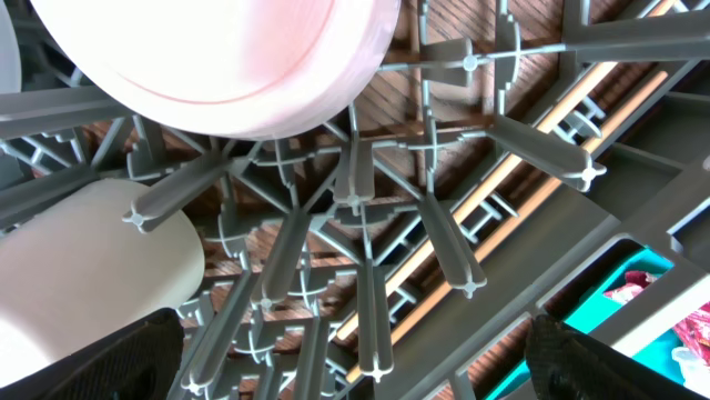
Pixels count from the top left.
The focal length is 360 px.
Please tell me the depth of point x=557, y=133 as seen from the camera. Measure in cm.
18.3 centimeters from the camera.
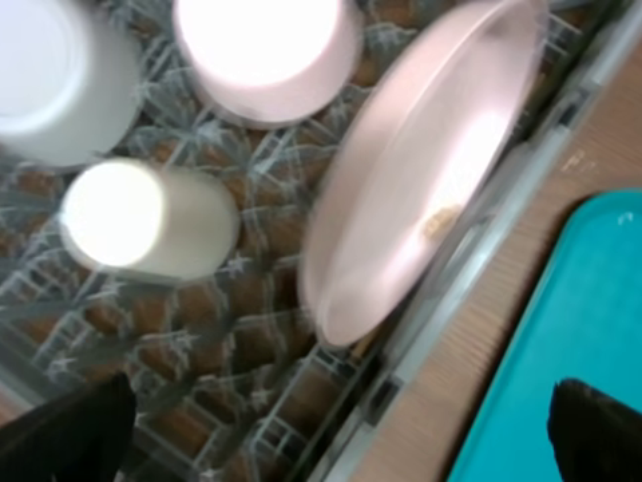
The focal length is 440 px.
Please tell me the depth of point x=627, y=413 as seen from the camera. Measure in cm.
7.2 centimeters from the camera.
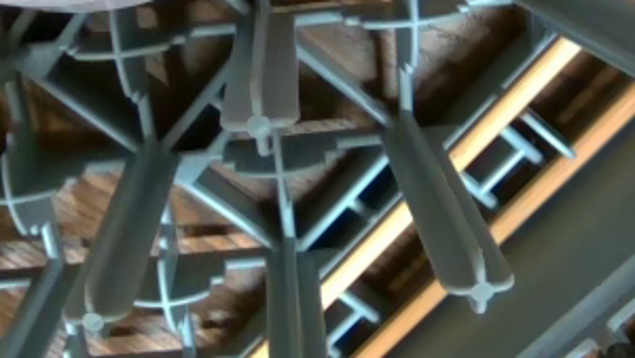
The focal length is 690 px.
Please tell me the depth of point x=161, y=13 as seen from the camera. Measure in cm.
18.8 centimeters from the camera.
